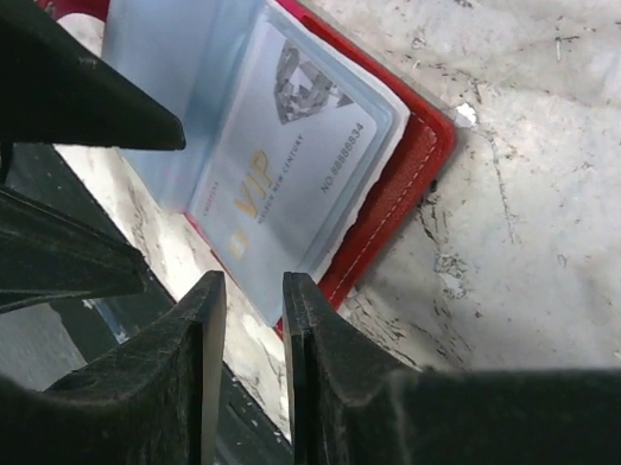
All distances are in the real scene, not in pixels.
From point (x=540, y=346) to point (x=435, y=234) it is 1.5 inches.
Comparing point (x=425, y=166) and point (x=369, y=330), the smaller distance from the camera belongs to point (x=425, y=166).
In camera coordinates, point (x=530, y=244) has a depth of 5.0 inches.
